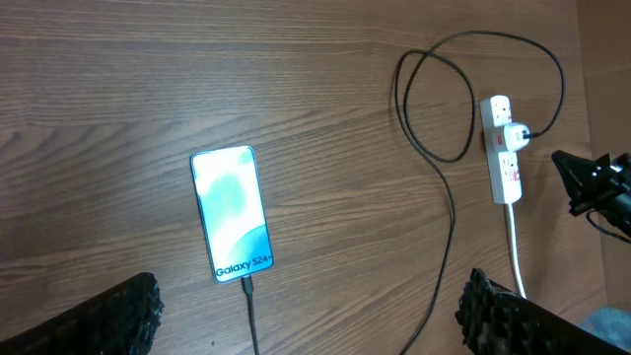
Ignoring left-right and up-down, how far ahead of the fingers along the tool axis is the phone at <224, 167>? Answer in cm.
28.4 cm.
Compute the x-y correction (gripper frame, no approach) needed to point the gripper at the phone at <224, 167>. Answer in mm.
Left 112 mm; down 87 mm.
